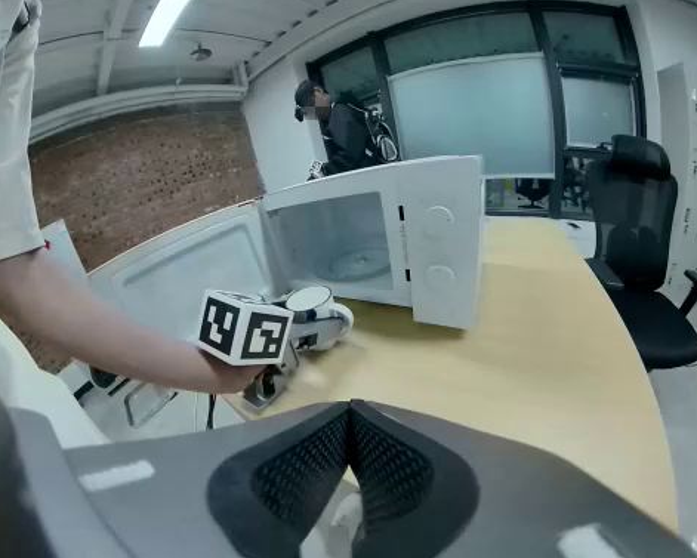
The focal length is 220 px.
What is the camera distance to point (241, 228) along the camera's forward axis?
44.4cm

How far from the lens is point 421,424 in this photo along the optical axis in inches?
3.10

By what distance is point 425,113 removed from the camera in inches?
76.72

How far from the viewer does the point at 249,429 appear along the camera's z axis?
7.2 centimetres

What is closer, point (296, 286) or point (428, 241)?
point (428, 241)

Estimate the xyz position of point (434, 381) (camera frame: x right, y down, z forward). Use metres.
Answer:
(0.111, 0.130, 0.259)

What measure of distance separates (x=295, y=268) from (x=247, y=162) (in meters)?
3.34

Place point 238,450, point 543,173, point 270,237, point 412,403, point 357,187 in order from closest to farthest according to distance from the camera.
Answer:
1. point 238,450
2. point 412,403
3. point 357,187
4. point 270,237
5. point 543,173

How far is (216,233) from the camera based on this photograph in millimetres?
396

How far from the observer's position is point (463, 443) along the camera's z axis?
6.2 centimetres

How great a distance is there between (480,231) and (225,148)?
363.3cm

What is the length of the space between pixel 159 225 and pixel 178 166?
0.79m

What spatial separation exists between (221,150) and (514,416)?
12.368 feet

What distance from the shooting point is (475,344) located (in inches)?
11.48

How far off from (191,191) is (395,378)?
3335mm

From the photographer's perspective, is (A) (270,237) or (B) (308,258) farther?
(B) (308,258)

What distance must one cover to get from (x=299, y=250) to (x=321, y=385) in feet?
1.18

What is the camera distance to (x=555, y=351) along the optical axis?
232mm

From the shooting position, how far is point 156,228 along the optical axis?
7.326 feet

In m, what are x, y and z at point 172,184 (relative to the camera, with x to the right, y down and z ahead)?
(-2.191, -1.221, 2.312)

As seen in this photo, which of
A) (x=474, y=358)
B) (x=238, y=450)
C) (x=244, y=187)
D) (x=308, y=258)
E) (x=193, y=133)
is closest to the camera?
(x=238, y=450)

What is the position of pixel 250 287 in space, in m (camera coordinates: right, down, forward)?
(-0.218, 0.018, 0.478)

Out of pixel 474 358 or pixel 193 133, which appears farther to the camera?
pixel 193 133
